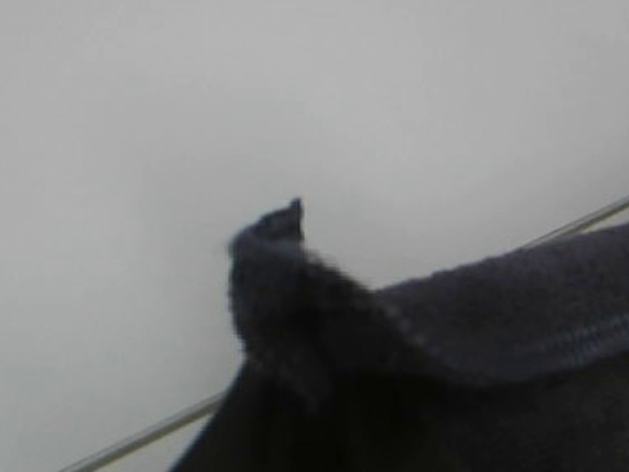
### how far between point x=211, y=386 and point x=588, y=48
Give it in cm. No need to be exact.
approx 20 centimeters

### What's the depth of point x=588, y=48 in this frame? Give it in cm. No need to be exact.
Estimated at 33 centimeters.

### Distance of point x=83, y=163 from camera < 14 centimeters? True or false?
False

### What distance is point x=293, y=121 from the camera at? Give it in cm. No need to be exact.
Close to 32 centimeters.

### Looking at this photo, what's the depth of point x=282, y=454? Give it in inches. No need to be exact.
About 3 inches from the camera.

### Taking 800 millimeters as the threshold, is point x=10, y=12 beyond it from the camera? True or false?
False

